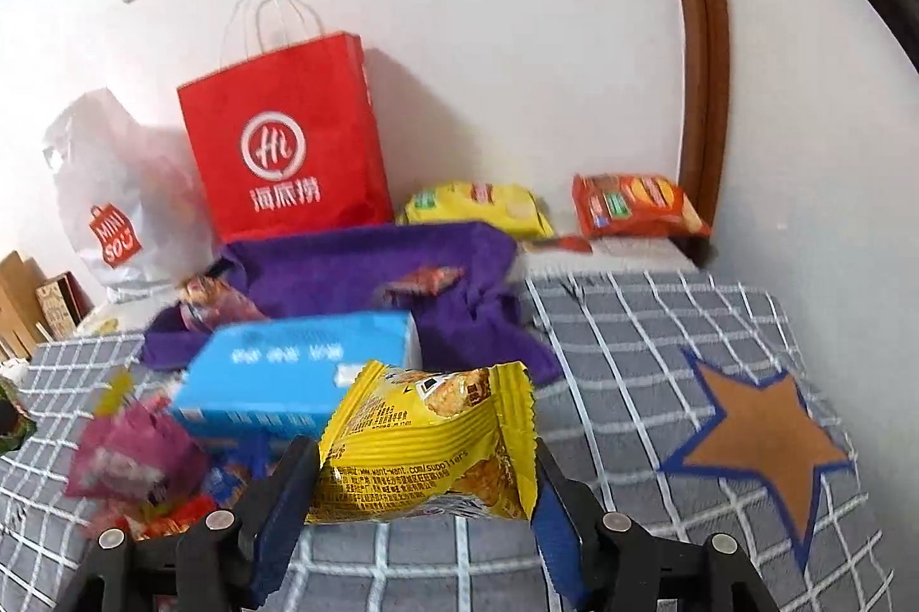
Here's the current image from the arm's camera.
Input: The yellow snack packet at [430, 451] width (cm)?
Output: 3.7 cm
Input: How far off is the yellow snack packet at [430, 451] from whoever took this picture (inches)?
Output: 3.4 in
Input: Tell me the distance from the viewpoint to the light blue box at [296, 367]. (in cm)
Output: 22.3 cm
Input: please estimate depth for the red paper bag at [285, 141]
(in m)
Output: 0.394 m
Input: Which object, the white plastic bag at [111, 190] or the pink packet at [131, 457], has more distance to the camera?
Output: the white plastic bag
